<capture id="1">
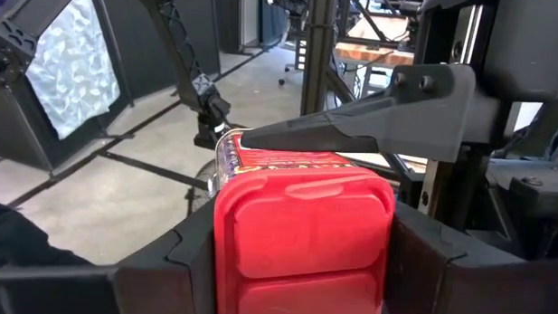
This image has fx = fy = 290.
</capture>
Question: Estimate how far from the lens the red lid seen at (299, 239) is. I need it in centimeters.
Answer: 7 cm

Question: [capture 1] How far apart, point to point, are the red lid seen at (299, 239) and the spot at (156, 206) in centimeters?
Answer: 179 cm

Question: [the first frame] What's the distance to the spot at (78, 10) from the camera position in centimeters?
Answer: 195 cm

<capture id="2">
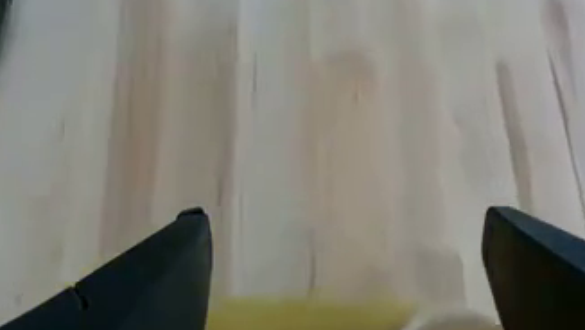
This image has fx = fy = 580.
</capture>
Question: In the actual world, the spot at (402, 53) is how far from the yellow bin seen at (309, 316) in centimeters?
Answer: 19 cm

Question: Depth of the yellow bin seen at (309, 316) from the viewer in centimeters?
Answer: 29 cm

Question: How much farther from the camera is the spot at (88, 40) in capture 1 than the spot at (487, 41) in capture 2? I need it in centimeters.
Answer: 165 cm

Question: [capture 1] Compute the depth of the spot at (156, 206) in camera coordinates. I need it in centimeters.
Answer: 169 cm

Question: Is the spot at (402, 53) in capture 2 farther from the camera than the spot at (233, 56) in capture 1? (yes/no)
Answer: no

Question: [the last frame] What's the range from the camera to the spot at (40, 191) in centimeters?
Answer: 32 cm

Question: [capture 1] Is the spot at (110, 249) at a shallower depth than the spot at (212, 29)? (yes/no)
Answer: yes

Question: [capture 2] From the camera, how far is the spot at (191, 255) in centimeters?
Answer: 9 cm

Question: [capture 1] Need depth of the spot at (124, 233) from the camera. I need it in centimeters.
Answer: 153 cm

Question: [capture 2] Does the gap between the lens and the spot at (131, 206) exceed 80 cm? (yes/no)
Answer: no

